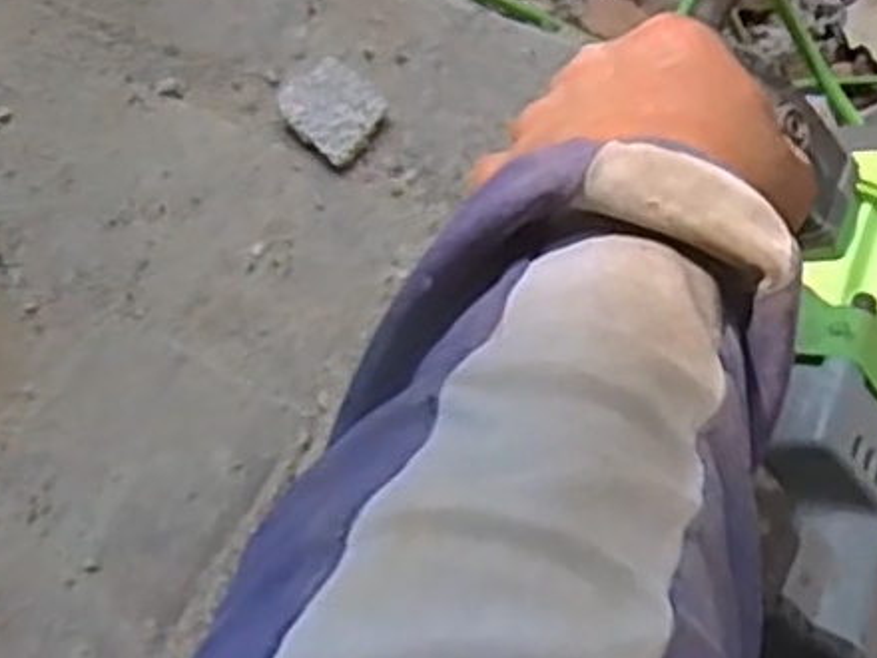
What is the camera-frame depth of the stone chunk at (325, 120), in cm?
53.6
